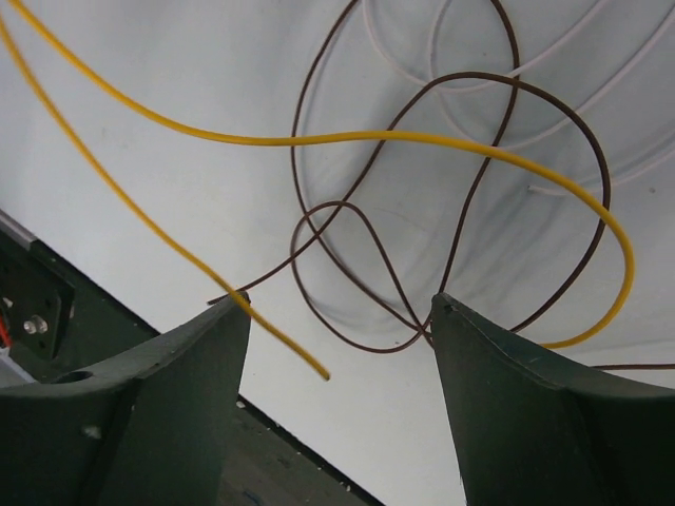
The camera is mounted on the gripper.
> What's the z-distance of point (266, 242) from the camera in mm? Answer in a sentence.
As far as I can tell, point (266, 242) is 202 mm from the camera.
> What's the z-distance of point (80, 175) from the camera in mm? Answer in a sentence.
As far as I can tell, point (80, 175) is 236 mm from the camera.
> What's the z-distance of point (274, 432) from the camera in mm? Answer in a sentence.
As far as I can tell, point (274, 432) is 241 mm from the camera.
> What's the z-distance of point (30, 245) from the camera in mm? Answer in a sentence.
As far as I can tell, point (30, 245) is 273 mm from the camera.
